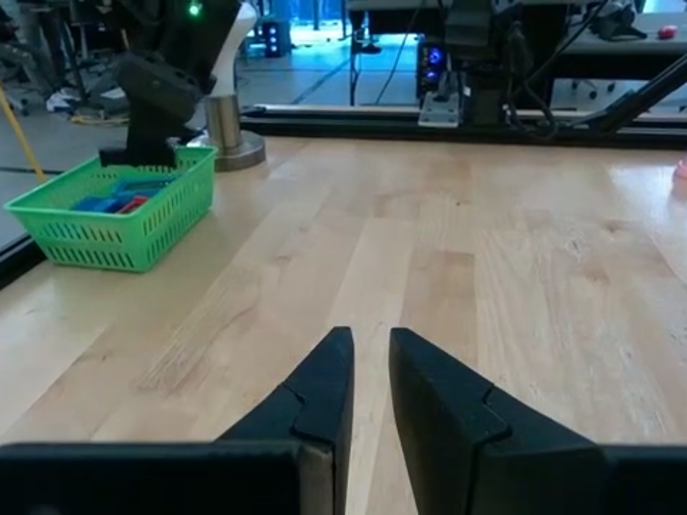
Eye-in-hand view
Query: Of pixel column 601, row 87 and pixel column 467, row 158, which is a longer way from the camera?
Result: Pixel column 601, row 87 is the more distant one.
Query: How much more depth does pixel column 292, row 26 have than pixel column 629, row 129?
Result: Close to 4.14 meters.
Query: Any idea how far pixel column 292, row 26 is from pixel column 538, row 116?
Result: Around 4.70 meters, point to point.
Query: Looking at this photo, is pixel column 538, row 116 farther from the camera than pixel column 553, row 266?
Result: yes
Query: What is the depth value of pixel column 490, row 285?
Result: The depth is 0.33 meters.
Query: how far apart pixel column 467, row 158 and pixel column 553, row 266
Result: About 0.24 meters.
